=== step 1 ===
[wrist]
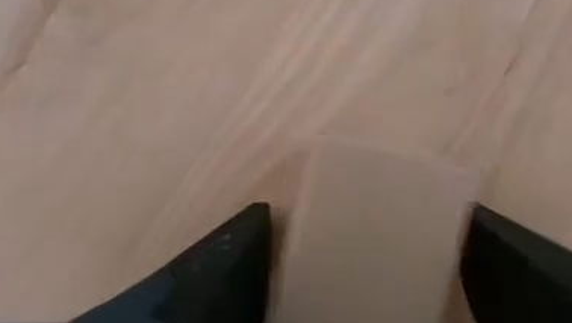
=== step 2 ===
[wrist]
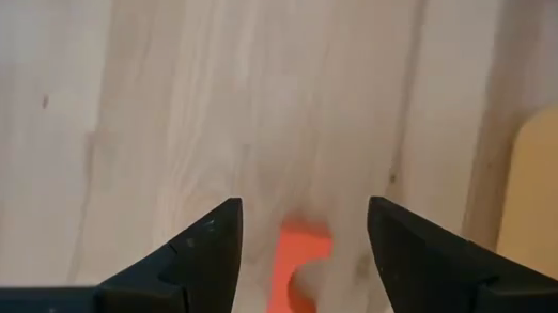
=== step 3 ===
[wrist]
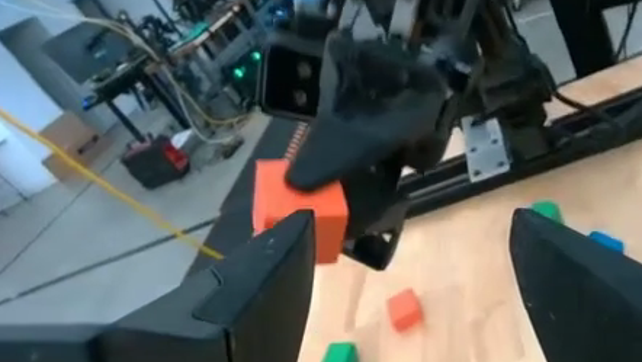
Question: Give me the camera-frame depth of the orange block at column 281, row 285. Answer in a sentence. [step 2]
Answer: In camera coordinates, the orange block at column 281, row 285 has a depth of 19.5 cm.

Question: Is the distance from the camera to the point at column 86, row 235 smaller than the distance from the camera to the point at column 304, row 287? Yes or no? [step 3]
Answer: no

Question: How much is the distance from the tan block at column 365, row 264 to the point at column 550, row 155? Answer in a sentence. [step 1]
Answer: Measured point to point, the tan block at column 365, row 264 and the point at column 550, row 155 are 5.1 cm apart.

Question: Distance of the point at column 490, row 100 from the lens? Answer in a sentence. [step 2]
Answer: The point at column 490, row 100 sits 20.0 cm from the camera.

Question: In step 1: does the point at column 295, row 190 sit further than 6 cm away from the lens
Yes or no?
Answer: yes

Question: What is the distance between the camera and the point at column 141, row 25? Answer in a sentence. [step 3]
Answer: The distance from the camera to the point at column 141, row 25 comes out to 474.7 cm.

